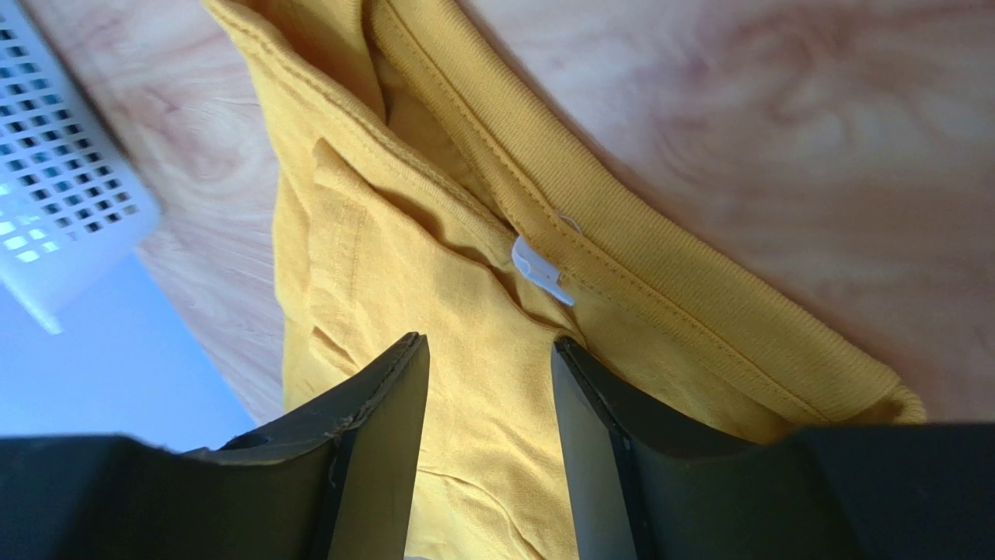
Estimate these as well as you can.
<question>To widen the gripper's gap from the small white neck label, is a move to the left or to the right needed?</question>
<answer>Left.</answer>
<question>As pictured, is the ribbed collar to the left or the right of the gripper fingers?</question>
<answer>Right.</answer>
